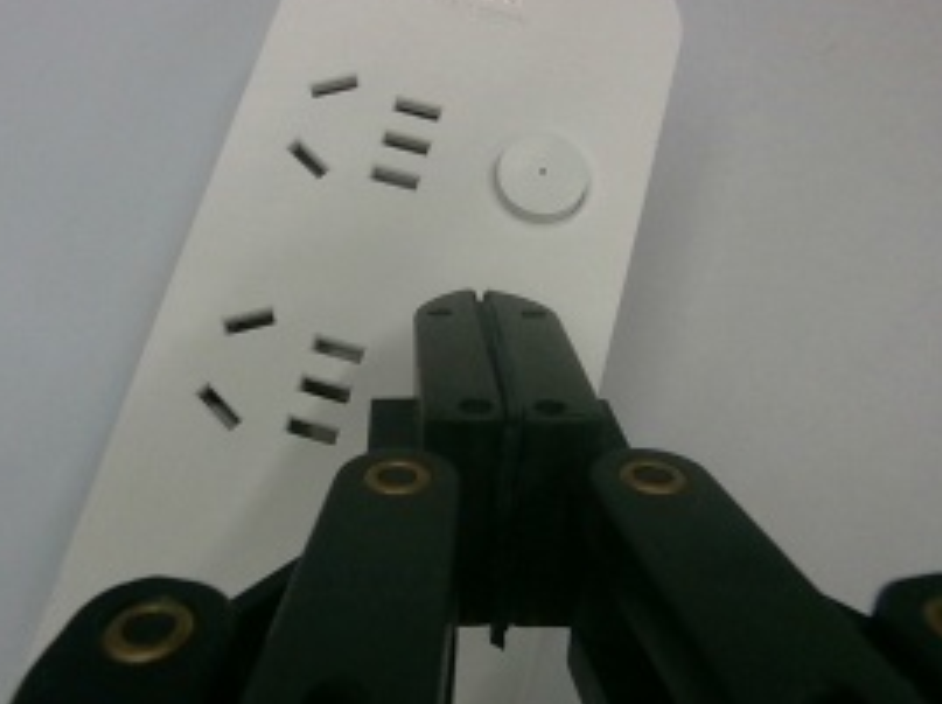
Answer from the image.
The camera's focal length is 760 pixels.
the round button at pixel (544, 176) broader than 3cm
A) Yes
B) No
B
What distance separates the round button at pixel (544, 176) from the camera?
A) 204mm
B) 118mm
B
